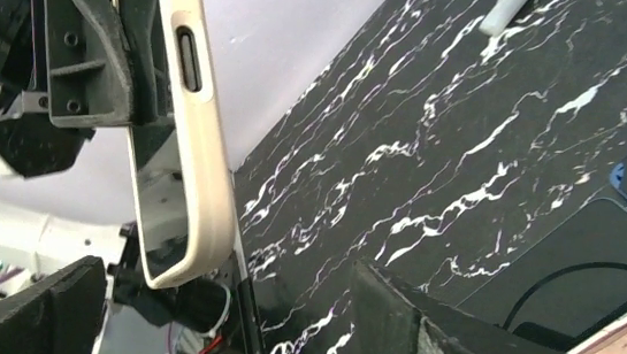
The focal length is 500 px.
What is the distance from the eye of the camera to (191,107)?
0.123 m

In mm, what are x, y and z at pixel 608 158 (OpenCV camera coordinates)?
(187, -11, 344)

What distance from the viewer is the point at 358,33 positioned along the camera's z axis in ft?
2.337

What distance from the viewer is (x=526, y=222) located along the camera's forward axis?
1.184 feet

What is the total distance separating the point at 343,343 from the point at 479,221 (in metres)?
0.147

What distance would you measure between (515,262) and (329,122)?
0.342m

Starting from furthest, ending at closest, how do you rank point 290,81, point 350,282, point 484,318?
1. point 290,81
2. point 350,282
3. point 484,318

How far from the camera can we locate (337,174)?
0.564 m

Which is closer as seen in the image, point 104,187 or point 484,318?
point 484,318

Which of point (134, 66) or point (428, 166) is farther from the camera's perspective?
point (428, 166)

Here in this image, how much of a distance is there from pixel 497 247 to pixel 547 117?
4.30 inches

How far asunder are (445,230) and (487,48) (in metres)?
0.191

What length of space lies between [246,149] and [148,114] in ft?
2.052

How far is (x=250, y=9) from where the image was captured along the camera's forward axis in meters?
0.698

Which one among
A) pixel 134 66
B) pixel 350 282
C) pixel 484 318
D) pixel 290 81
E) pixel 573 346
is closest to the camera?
pixel 134 66

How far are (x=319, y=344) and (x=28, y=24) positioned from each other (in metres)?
0.335

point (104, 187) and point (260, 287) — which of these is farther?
point (104, 187)

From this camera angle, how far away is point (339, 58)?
71.3 centimetres

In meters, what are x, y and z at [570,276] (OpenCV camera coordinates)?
(0.149, 0.059, 0.308)

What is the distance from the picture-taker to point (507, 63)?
1.514ft

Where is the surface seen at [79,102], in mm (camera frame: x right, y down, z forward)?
(-105, -34, 215)

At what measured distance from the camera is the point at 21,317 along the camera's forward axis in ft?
0.284

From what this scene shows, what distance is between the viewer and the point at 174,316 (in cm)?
50.9
